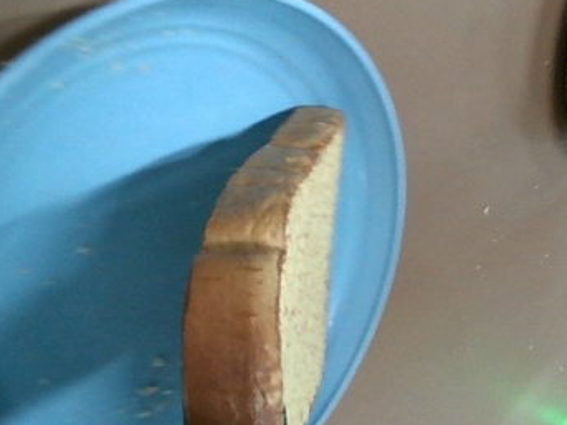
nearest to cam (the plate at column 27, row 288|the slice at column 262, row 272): slice
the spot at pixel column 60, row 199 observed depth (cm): 16.9
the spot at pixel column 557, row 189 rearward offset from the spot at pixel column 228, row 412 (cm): 33.2
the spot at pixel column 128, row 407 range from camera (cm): 20.5
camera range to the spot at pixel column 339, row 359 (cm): 27.0
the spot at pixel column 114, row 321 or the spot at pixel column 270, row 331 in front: spot at pixel column 270, row 331
